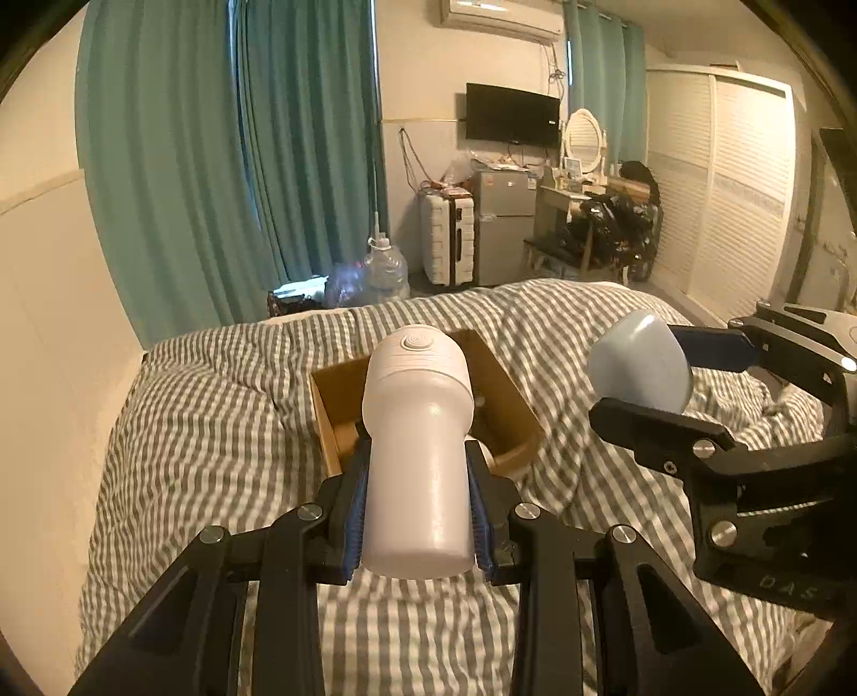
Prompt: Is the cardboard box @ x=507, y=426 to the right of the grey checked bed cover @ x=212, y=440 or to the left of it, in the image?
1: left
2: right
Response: 2: right

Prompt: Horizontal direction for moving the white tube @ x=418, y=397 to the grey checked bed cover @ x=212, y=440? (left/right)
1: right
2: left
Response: 2: left

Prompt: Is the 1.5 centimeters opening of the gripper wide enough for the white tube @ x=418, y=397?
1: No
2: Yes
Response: 1: No

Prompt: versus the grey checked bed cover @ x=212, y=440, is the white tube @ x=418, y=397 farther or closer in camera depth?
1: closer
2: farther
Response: 1: closer

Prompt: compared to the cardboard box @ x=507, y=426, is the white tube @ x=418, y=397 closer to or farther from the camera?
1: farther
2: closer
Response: 2: closer

